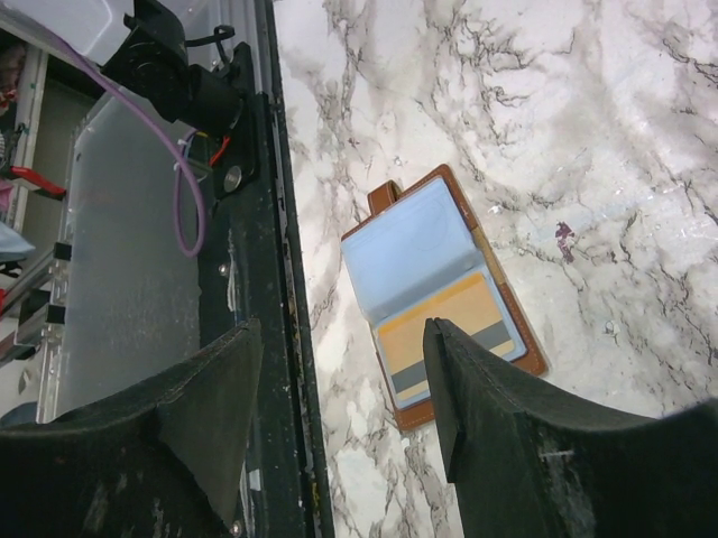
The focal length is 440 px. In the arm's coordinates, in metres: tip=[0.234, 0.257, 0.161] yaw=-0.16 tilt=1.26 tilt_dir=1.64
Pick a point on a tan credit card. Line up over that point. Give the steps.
Tan credit card: at (467, 303)
Where the gripper would land: (502, 364)
Offset right in the image ≈ -0.015 m
Offset up in the image ≈ 0.039 m
Image right, in the arm's axes = (cos(yaw), sin(yaw)) = (cos(-0.16), sin(-0.16)) = (0.987, -0.159)
Image up, in the arm's axes = (-sin(yaw), cos(yaw)) = (0.159, 0.987)
Move = offset right × image right + offset up × image up = -0.015 × (0.987, -0.159) + 0.039 × (0.159, 0.987) = (-0.009, 0.041) m
Goal = tip + move = (0.234, 0.257) + (-0.009, 0.041) = (0.225, 0.298) m
Length of the move = √((-0.009)² + 0.041²) = 0.042 m
Lined up to begin with (within 0.02 m)? 0.042 ≥ 0.02, so no
